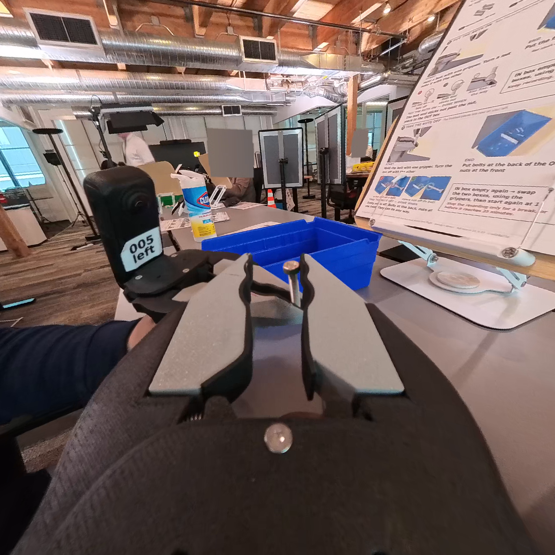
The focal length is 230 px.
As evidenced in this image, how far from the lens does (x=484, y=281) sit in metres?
0.411

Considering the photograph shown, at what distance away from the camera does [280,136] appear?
4.326ft

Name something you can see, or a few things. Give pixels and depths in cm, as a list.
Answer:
- bolt [292,282]: 14.9 cm
- grey table [480,360]: 27.1 cm
- blue divided bin [300,240]: 56.7 cm
- printed instruction sheet [495,135]: 29.5 cm

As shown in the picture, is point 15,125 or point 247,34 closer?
point 247,34

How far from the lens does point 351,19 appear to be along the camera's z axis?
405.6 centimetres

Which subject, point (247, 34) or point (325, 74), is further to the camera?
point (325, 74)

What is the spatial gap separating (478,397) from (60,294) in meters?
3.340

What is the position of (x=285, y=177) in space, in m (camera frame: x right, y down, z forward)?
(0.046, -0.602, 1.399)

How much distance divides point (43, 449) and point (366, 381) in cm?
156.8

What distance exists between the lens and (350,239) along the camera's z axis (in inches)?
18.53

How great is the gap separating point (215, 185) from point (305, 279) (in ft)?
5.678

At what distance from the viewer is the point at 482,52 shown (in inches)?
13.16

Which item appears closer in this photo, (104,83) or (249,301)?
(249,301)

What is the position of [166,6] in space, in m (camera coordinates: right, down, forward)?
(-1.716, -4.178, 3.594)

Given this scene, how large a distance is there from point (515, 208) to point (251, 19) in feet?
19.827

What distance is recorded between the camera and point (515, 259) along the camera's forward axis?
0.246 metres

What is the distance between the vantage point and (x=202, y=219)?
820mm

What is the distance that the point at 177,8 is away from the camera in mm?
3658
